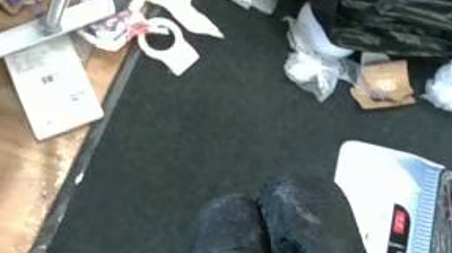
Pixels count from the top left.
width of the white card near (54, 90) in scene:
91 mm
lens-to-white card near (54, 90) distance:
854 mm
